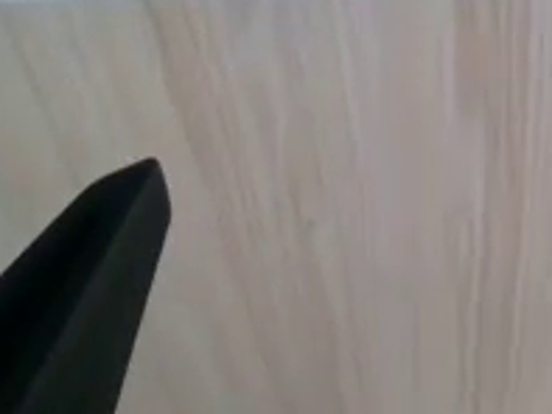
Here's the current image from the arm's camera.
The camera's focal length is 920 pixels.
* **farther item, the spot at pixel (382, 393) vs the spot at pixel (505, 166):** the spot at pixel (382, 393)
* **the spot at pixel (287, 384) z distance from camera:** 70.6 centimetres
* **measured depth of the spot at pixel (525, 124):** 49.0 centimetres
